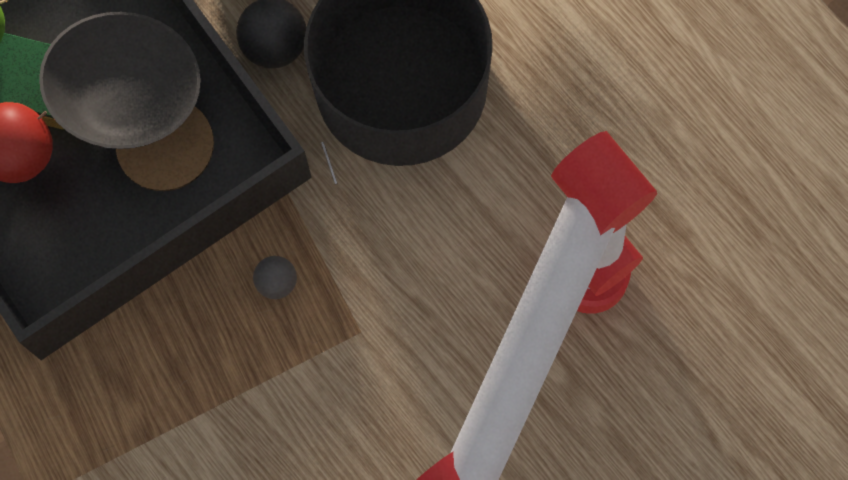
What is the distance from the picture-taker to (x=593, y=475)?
54.95 inches

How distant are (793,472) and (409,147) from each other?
1.474ft

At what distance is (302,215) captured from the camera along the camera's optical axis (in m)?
1.47

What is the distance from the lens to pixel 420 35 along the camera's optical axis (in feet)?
4.96

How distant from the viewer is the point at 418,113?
4.890 ft

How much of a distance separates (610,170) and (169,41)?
529 millimetres

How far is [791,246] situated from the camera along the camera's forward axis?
4.764ft

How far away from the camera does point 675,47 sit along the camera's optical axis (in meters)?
1.51

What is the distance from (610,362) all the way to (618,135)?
0.22m

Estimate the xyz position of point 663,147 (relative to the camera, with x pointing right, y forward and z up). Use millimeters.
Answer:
(226, 1481, 87)

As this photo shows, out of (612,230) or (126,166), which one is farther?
(126,166)

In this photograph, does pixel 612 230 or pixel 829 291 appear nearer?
pixel 612 230

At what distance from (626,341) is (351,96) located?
0.35m

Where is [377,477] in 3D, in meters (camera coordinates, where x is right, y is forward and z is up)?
(-0.041, 1.398, -0.211)

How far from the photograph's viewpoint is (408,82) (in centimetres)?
150.0

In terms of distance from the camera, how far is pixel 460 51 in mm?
1508

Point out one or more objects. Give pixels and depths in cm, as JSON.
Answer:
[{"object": "ball", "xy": [275, 277], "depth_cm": 141.1}]
